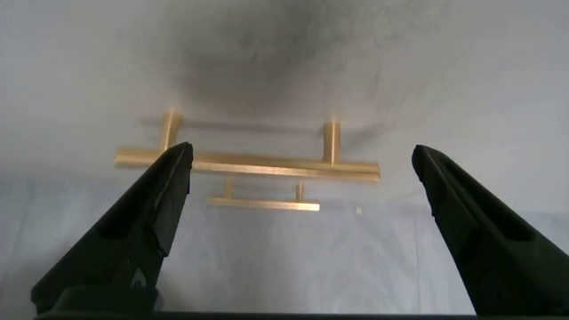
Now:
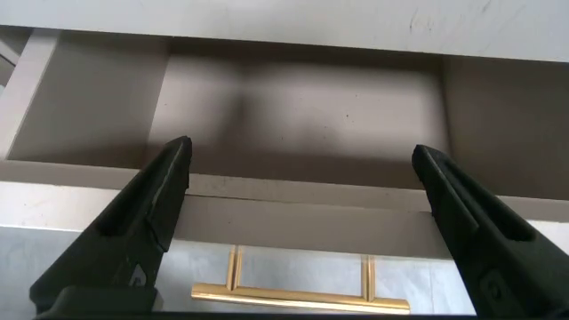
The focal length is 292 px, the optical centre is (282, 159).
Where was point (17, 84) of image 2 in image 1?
out of view
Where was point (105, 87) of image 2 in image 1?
out of view
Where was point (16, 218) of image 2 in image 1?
out of view
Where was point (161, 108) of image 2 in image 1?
hidden
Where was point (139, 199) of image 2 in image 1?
on the gripper
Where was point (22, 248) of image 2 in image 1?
out of view
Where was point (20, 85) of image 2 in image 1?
out of view
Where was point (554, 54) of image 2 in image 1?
out of view
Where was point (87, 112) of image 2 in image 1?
out of view
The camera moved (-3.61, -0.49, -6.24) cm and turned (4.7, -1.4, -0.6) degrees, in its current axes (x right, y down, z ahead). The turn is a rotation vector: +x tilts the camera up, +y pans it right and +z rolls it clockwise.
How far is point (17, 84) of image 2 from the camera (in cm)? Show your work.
In image 1: out of view, so can't triangulate
Depth by eye ≈ 16.8 cm
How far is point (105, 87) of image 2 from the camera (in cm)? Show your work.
In image 1: out of view, so can't triangulate
Depth by eye ≈ 22.3 cm
